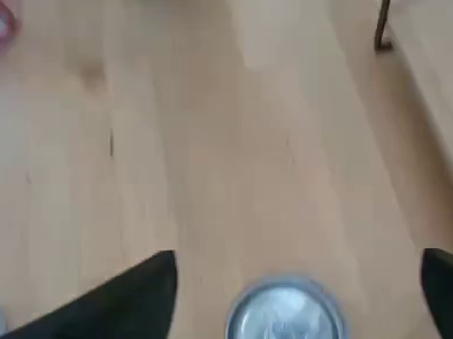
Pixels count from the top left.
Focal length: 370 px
Measured from the fingertips, the silver canned beverage seen at (286, 338) is 76 mm away.
